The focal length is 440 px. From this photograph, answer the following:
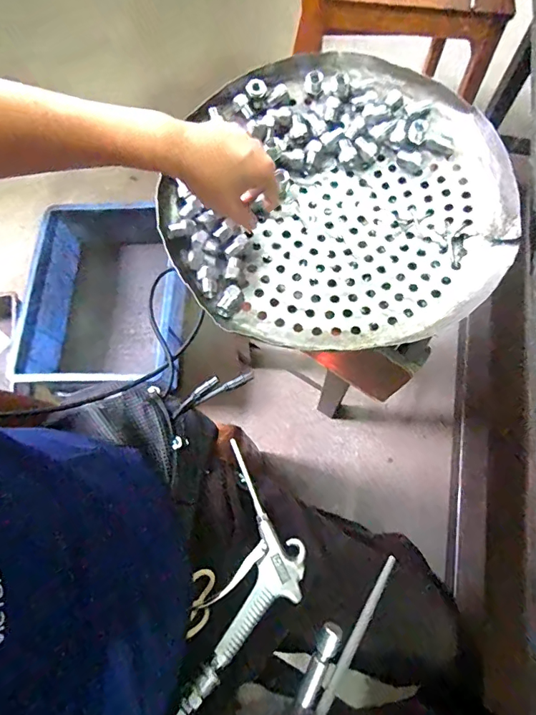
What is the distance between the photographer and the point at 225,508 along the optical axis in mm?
469

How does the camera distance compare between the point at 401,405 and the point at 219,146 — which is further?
the point at 401,405

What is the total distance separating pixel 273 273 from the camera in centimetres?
48.4

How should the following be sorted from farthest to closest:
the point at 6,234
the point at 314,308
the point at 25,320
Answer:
the point at 6,234
the point at 25,320
the point at 314,308

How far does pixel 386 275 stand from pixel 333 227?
0.288 ft

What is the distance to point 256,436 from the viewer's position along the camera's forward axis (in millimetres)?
957

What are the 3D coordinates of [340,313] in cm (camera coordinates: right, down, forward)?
(7.8, -4.7, 46.3)

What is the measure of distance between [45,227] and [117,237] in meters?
0.160

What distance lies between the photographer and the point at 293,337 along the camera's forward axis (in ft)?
1.483

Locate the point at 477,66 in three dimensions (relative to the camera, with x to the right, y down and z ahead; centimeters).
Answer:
(39.8, -55.2, 80.2)

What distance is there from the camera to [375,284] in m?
0.475

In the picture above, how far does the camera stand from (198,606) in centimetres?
42.1

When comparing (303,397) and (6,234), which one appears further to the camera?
(6,234)

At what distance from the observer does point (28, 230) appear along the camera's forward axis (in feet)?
3.932

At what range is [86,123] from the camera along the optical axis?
303mm

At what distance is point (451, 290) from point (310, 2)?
2.223 ft

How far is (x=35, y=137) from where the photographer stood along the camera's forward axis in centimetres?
30.4

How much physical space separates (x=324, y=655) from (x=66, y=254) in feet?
3.397

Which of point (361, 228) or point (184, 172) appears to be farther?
point (361, 228)

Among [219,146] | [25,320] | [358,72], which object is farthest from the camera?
[25,320]

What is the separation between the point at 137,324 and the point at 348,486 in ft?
2.014

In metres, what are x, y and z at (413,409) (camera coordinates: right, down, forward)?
(0.318, 0.112, 0.947)

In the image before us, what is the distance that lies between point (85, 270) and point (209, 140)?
0.849 metres
